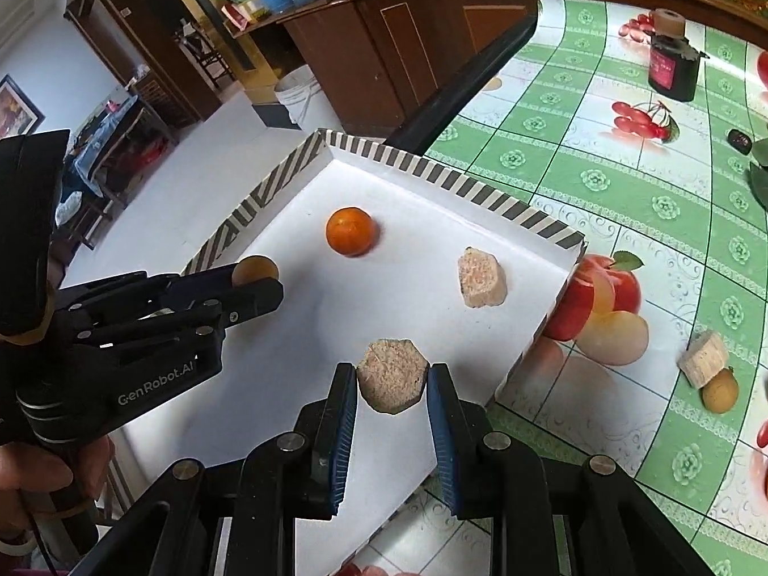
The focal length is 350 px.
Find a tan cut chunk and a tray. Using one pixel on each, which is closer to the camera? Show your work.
Tan cut chunk: at (393, 368), depth ≈ 12.0 cm
Tray: at (399, 291), depth ≈ 21.9 cm
Comparison: 12.0 < 21.9
Closer to the camera: tan cut chunk
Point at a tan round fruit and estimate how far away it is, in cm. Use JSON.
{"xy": [251, 268], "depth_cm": 19.0}
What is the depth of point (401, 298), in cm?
21.7
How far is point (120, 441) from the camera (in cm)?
21.8
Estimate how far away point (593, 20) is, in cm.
29.2
